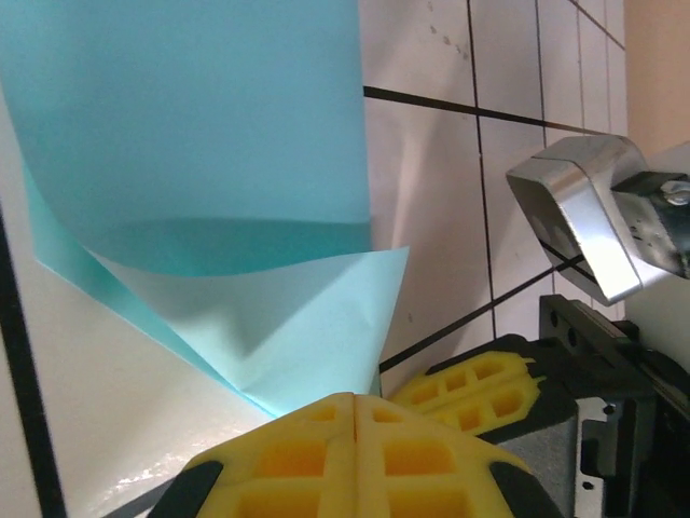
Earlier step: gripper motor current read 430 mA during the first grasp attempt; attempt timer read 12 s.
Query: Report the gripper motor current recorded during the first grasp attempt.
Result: The gripper motor current was 430 mA during the first grasp attempt.
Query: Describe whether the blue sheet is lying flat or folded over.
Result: The blue sheet is folded over at its lower end.
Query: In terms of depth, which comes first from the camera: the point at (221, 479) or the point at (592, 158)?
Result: The nearer one is the point at (221, 479).
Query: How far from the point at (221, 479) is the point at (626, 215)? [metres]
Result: Close to 0.106 m.
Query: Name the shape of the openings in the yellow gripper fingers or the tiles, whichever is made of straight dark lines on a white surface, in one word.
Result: Rectangular
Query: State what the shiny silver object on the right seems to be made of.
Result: The shiny silver object seems to be made of metal.
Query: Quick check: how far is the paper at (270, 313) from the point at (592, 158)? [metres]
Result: Around 0.093 m.
